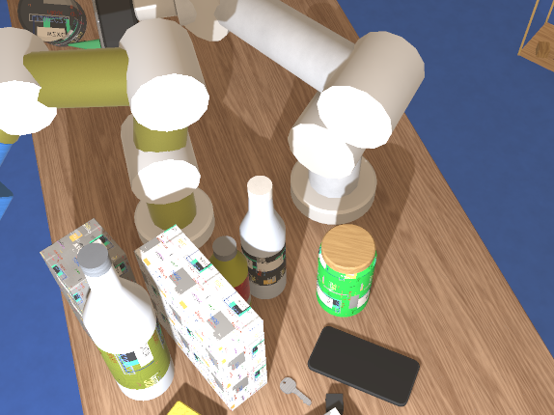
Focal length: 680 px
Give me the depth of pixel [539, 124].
approx. 95.5 inches
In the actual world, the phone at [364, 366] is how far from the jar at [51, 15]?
approx. 27.2 inches
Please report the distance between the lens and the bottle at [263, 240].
approx. 34.2 inches
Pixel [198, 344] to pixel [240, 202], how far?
approx. 12.8 inches
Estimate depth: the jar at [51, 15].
approx. 41.4 inches
